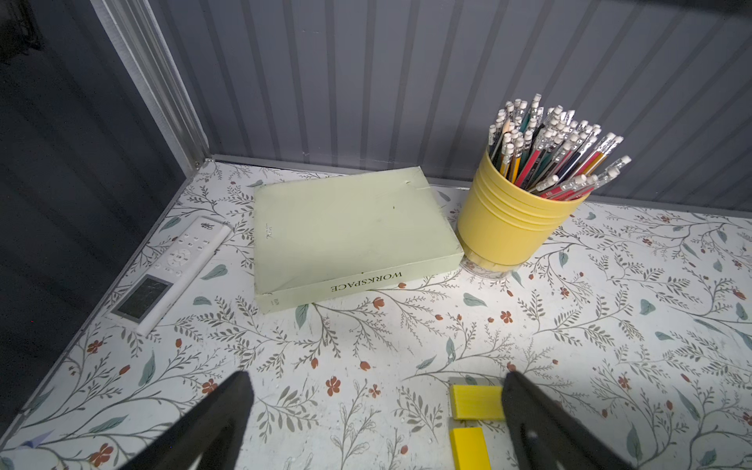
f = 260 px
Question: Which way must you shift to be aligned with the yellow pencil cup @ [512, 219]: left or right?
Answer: Right for the yellow pencil cup @ [512, 219].

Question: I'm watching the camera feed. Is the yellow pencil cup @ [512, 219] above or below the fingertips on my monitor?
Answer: The yellow pencil cup @ [512, 219] appears above the fingertips in the photo.

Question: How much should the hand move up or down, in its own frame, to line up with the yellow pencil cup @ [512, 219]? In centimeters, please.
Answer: It's 3.0 cm down.

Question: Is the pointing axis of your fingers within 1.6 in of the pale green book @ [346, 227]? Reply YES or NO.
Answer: NO

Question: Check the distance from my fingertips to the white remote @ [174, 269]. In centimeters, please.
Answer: roughly 34.8 cm

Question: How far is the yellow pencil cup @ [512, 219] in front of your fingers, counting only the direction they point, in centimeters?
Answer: Approx. 20.4 cm.

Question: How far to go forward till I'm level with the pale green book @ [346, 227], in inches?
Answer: That'd be 10.6 in.

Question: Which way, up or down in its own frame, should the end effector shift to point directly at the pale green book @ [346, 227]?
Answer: Move the gripper down.

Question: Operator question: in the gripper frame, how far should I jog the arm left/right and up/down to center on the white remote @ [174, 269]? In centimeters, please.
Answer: Shift 25.4 cm left and 10.0 cm down.

